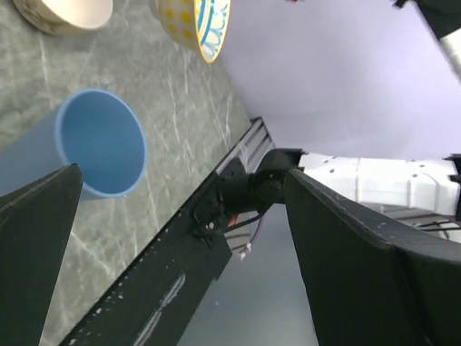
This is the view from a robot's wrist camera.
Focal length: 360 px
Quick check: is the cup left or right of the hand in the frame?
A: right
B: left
B
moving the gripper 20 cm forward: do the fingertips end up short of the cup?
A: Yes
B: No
B
